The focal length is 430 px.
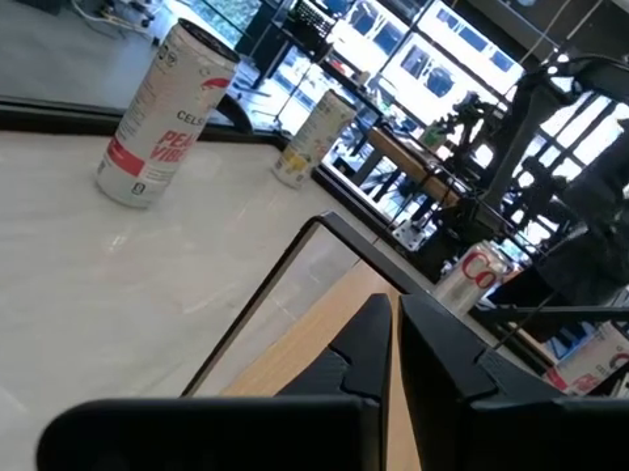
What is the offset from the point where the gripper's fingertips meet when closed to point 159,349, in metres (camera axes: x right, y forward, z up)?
(-0.129, 0.200, -0.061)

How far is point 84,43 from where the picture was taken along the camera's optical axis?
2.581 metres

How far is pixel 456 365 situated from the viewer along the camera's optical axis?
0.065m

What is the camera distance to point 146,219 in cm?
41.6

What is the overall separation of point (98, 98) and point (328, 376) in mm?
2432

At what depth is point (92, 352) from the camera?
0.277 metres

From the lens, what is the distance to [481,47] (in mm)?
2918

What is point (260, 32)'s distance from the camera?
3.145m

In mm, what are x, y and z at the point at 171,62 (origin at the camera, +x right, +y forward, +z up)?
(-109, 337, 133)

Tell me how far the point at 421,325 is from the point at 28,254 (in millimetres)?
311

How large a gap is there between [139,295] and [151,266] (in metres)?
0.038

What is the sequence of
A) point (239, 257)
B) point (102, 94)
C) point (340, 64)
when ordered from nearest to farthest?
point (239, 257) < point (102, 94) < point (340, 64)

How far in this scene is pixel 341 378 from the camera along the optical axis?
0.063 meters

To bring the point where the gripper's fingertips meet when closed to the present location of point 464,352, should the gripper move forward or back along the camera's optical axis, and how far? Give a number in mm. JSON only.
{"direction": "back", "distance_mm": 38}

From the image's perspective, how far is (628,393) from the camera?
62.2 centimetres

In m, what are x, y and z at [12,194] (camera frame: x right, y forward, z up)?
(-0.230, 0.345, 0.032)

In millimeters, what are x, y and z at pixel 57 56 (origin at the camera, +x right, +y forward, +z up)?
(-1270, 2221, 887)

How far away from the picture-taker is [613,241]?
53.2 cm

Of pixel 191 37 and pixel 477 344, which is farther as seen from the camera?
pixel 191 37

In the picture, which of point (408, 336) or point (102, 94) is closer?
point (408, 336)

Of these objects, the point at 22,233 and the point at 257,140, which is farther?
the point at 257,140

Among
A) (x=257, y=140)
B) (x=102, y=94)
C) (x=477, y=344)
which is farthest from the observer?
(x=102, y=94)

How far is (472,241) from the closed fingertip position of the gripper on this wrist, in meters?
0.662

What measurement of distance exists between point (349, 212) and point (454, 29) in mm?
2751

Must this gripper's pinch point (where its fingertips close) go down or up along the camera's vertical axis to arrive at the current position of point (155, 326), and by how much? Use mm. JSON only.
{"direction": "down", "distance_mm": 47}

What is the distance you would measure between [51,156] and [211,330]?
8.59 inches

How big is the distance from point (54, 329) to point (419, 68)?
3.186 meters
